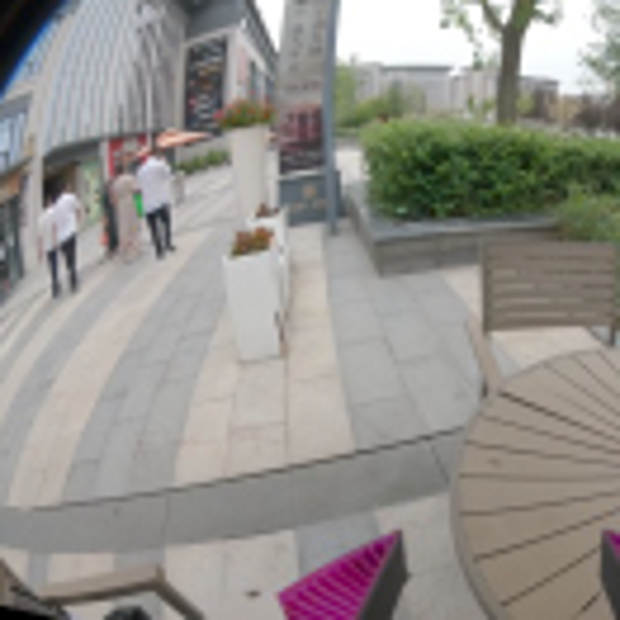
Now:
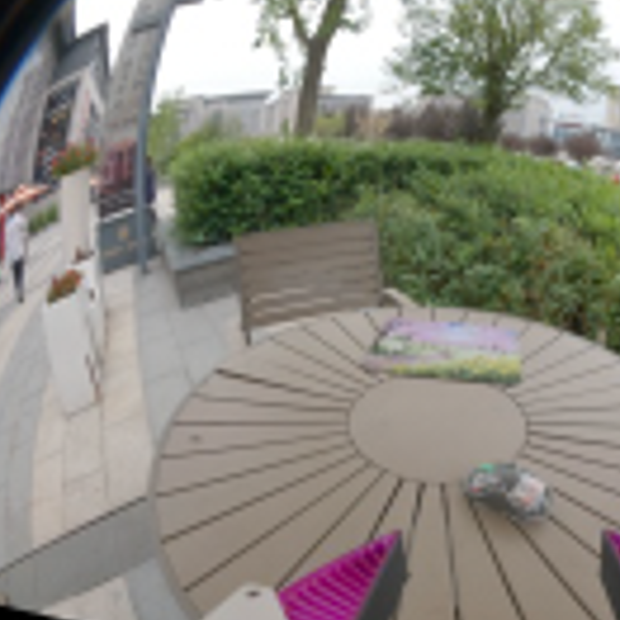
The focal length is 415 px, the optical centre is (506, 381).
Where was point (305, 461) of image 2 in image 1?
[603, 498]
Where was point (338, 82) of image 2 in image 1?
[535, 72]
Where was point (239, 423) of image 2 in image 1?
[537, 453]
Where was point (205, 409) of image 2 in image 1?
[499, 432]
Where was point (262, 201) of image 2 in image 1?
[470, 184]
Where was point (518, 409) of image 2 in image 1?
out of view
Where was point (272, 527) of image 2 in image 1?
[582, 554]
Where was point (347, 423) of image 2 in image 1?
out of view
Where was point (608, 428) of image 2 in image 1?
out of view
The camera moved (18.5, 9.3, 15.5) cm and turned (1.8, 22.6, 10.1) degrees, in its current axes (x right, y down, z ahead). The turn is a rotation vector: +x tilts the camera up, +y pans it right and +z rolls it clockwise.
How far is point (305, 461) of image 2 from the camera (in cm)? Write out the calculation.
Same point in image 1: (603, 498)
Lens distortion: too large to triangulate
Depth by eye ~ 46.3 cm
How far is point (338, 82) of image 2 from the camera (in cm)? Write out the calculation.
Same point in image 1: (535, 72)
Lens distortion: too large to triangulate
Depth by eye ~ 410.9 cm
